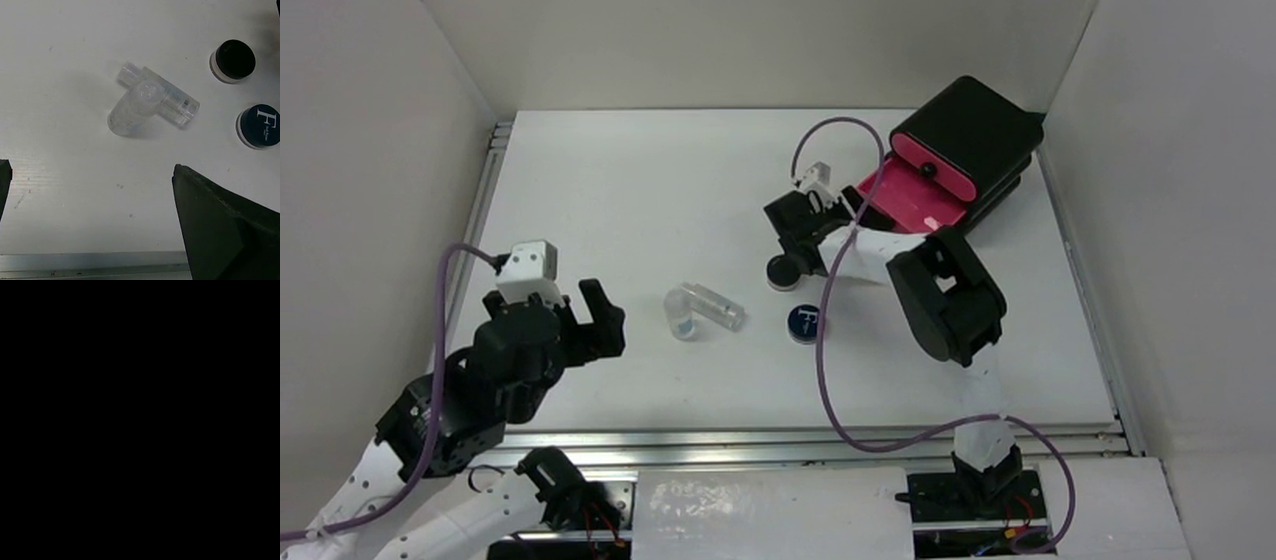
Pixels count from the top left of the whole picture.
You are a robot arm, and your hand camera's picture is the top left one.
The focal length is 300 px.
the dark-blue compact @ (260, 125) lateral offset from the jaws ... Right by 23.2cm
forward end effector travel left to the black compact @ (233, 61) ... 28.8cm
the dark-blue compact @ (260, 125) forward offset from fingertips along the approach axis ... 20.6cm
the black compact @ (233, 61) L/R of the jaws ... Right
